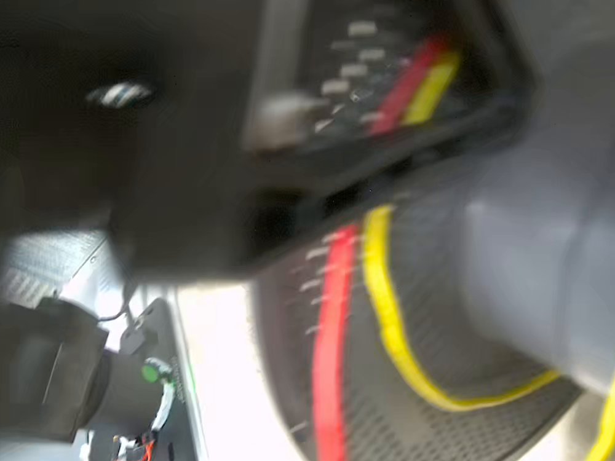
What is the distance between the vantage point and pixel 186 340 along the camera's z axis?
37.0cm

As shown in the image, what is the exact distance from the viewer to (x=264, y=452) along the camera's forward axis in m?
0.265

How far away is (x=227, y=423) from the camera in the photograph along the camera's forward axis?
29.5 cm

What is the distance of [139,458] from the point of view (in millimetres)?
320

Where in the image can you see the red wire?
(329,370)
